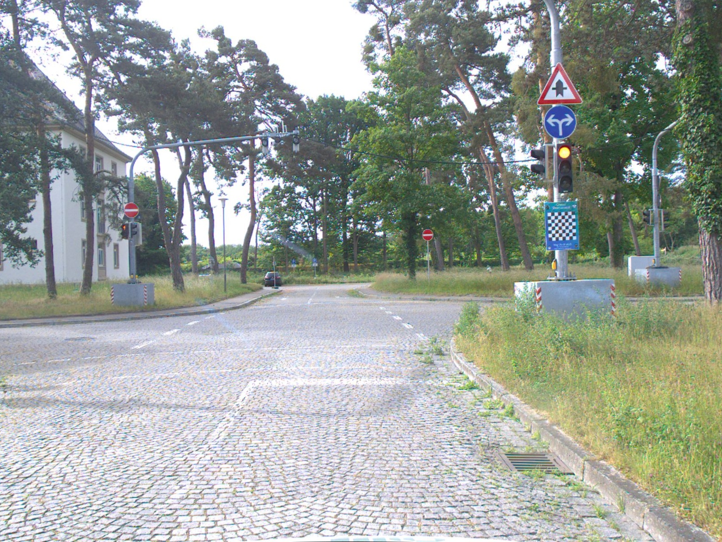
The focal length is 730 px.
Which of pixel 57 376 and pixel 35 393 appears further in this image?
pixel 57 376

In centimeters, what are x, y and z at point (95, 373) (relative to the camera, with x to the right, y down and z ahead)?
(-438, 162, 1199)

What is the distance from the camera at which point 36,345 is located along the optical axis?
17.1 m

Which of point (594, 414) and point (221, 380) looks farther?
point (221, 380)

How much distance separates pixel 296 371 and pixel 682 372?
5.52m

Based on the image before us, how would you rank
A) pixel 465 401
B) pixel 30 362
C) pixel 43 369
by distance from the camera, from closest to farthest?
pixel 465 401 < pixel 43 369 < pixel 30 362

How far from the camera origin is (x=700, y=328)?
11775 millimetres

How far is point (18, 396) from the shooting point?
34.3ft

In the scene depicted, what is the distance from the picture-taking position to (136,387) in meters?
10.2

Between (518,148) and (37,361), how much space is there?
25847 mm

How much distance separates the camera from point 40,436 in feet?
24.0

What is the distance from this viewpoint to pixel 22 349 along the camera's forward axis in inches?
649

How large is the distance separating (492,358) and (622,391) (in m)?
3.18

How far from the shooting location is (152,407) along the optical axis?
28.2 feet

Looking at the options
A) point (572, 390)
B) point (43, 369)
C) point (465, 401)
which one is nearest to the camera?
point (572, 390)

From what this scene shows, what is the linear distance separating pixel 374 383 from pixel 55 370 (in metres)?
6.51

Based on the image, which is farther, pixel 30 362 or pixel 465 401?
pixel 30 362

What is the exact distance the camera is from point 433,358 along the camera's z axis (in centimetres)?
1212

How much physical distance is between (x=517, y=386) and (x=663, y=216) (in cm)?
2555

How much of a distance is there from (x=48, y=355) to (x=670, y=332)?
12.0 m

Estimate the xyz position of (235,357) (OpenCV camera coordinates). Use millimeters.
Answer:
(-2237, 1471, 12965)

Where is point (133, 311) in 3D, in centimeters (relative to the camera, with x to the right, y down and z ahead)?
(-898, 154, 2870)

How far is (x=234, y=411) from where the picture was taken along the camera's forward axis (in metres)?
7.97
